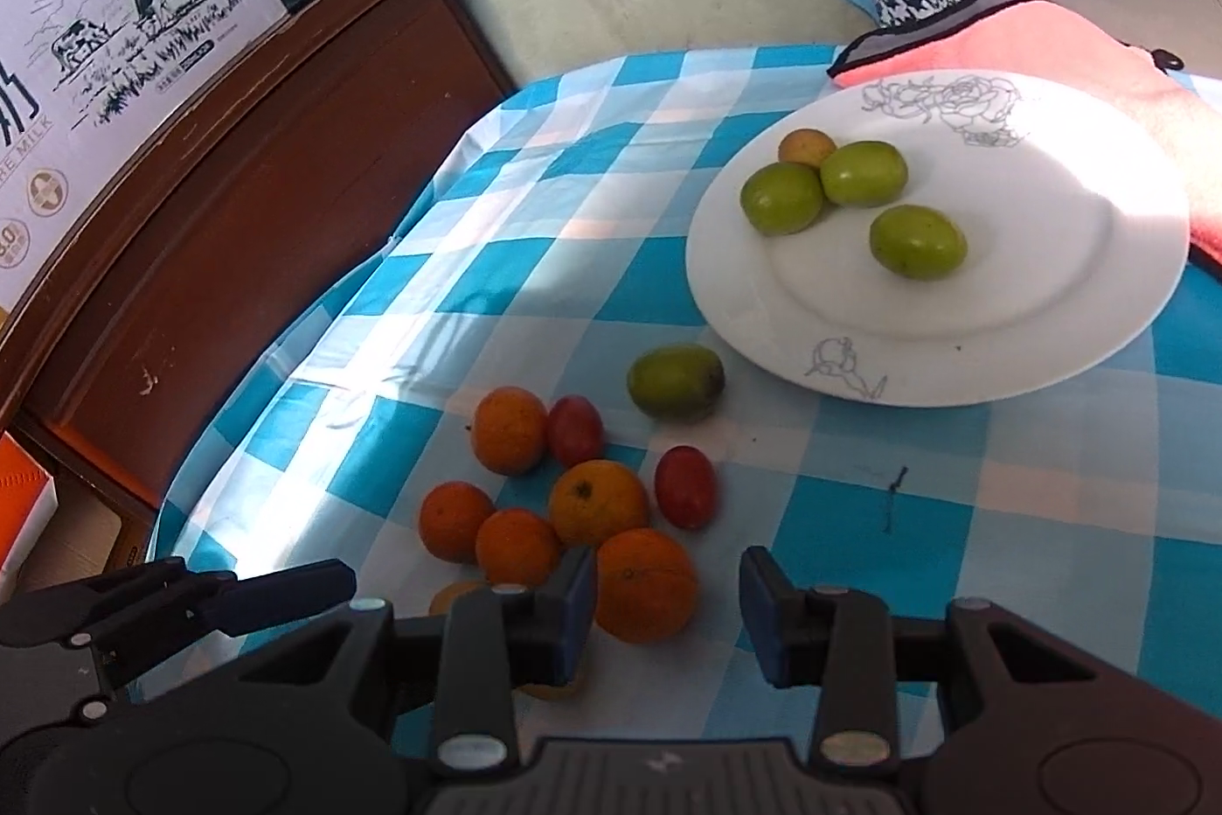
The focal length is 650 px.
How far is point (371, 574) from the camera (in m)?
0.250
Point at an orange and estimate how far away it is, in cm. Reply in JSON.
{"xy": [646, 583], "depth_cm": 17.2}
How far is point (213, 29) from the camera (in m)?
0.324
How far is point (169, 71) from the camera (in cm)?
30.5
